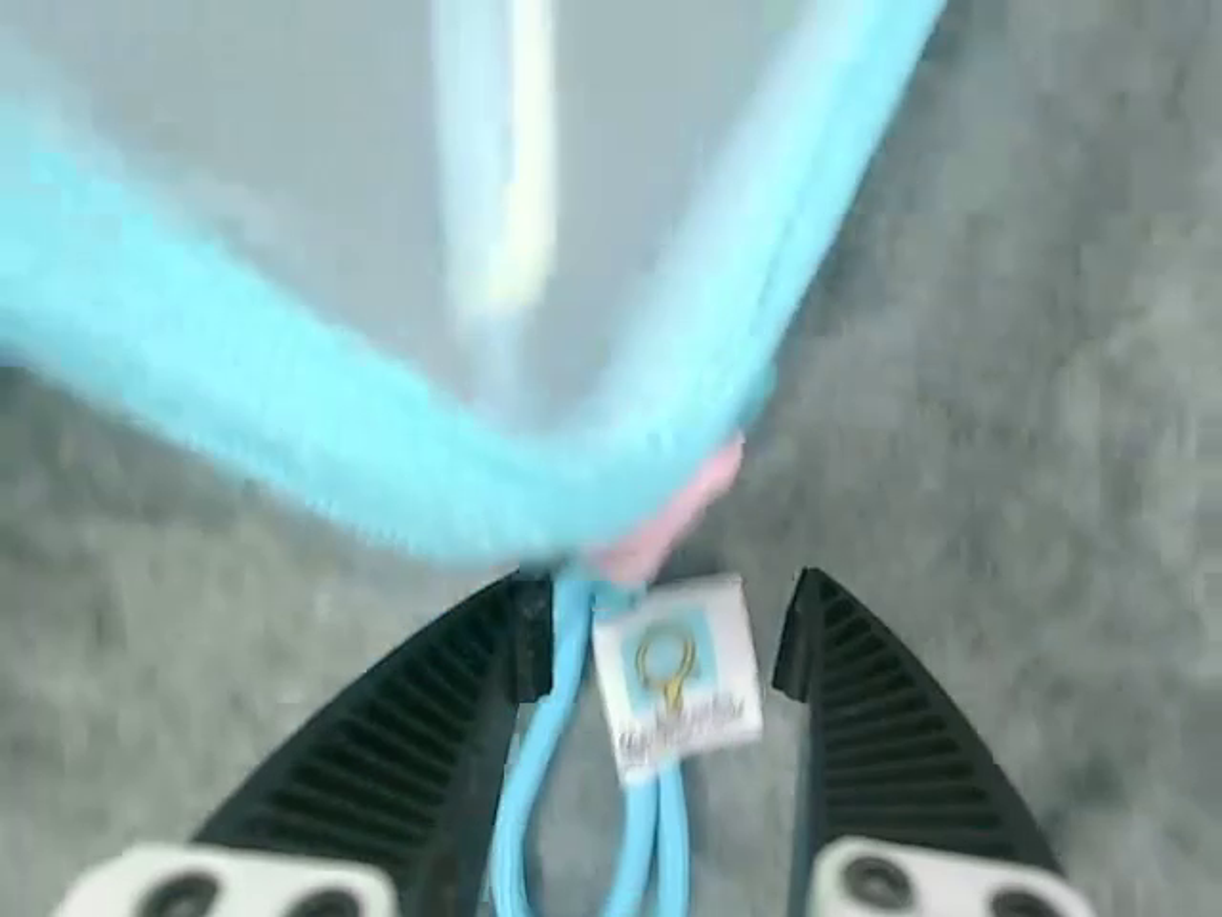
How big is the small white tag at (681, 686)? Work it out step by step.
Physical span ≈ 3.2 cm
Opposite edges: (660, 589), (696, 753)
Span in the image = √((696 - 660)² + (753 - 589)²) = 168 px
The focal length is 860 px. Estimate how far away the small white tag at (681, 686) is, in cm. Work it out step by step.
Distance = focal length · physical span / span in the image = 860 · 3.2 / 168 = 16.4 cm
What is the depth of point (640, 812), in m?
0.158
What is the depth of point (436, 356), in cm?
14.8
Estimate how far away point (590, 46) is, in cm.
14.1
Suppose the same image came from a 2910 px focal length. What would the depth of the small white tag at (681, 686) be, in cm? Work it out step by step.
Distance = focal length · physical span / span in the image = 2910 · 3.2 / 168 = 55.4 cm
